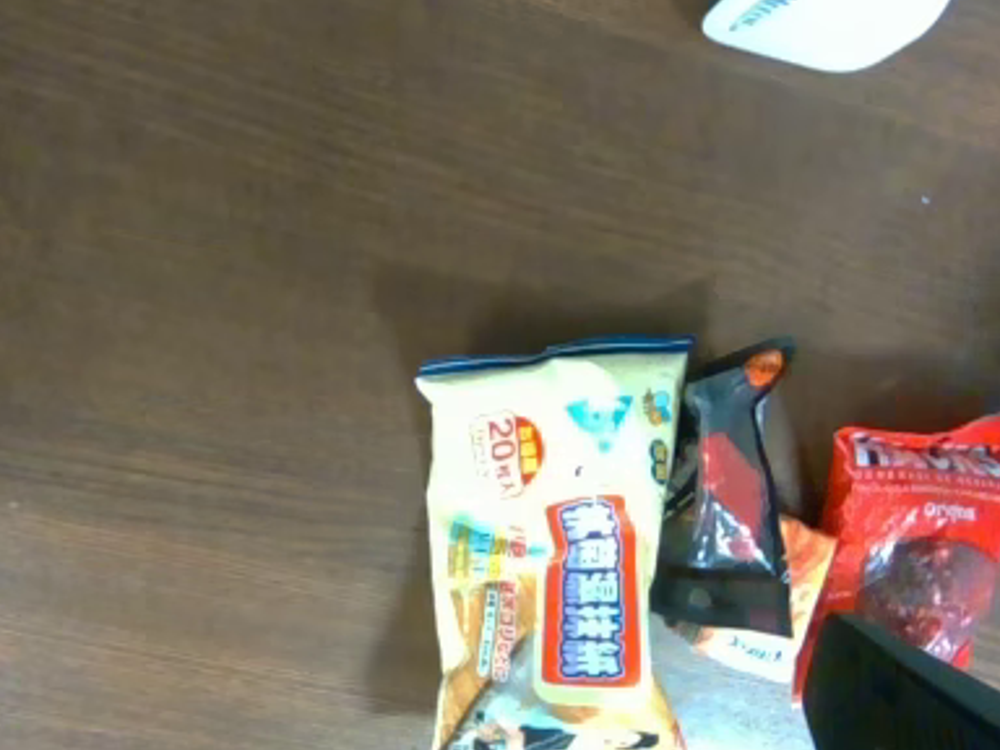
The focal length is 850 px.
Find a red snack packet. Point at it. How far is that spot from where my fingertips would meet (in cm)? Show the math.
Where the fingertips would meet: at (391, 666), depth ≈ 9.5 cm
Red snack packet: at (920, 509), depth ≈ 39.7 cm
Forward = object depth − fingertip depth = 39.7 − 9.5 = 30.2 cm
Right of the fingertips ≈ 24.7 cm
Down from the fingertips ≈ 3.3 cm
Straight-line distance = √(forward² + right² + down²) = √(30.2² + 24.7² + 3.3²) = 39.2 cm
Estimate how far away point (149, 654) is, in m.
0.393
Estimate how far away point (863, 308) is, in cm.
42.8
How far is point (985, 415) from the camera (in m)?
0.443
